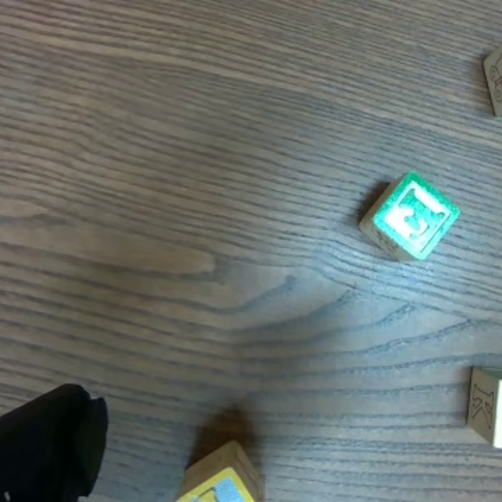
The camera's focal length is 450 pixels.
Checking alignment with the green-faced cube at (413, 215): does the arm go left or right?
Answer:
I'd say right.
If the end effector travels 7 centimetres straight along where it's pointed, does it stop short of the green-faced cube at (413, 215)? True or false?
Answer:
True
